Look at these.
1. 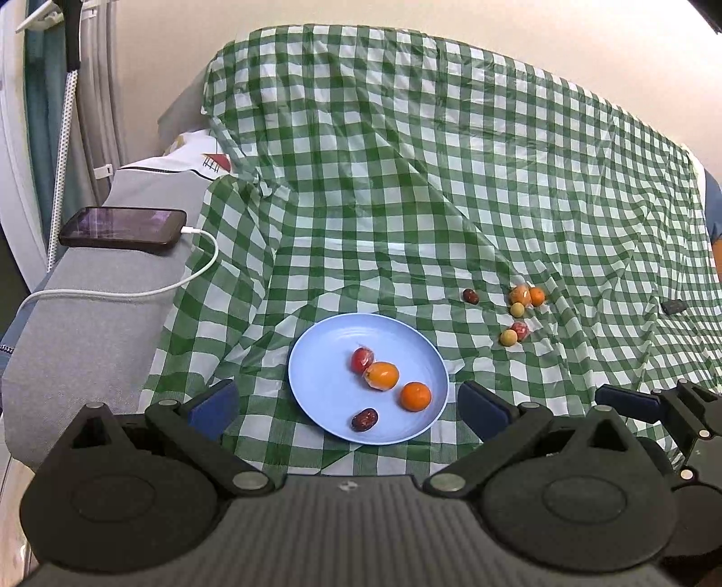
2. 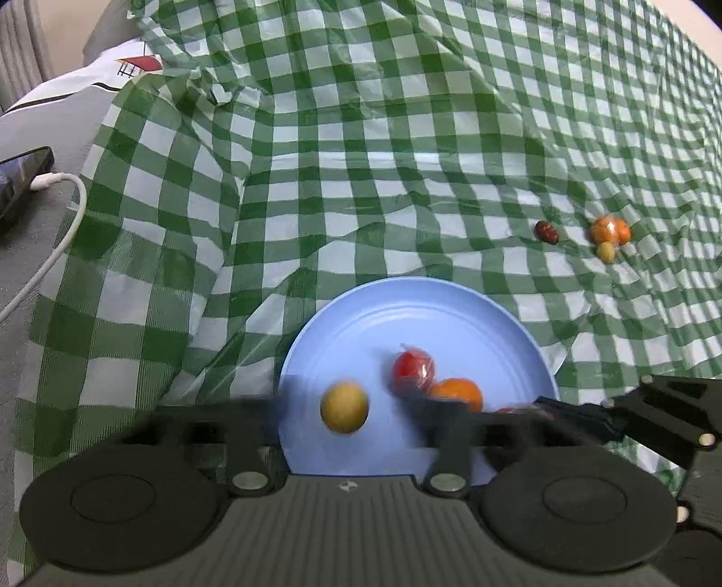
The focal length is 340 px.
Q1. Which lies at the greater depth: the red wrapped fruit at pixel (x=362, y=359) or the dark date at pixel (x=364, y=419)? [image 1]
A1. the red wrapped fruit

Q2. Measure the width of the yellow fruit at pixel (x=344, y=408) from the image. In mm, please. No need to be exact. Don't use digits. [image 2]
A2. thirty millimetres

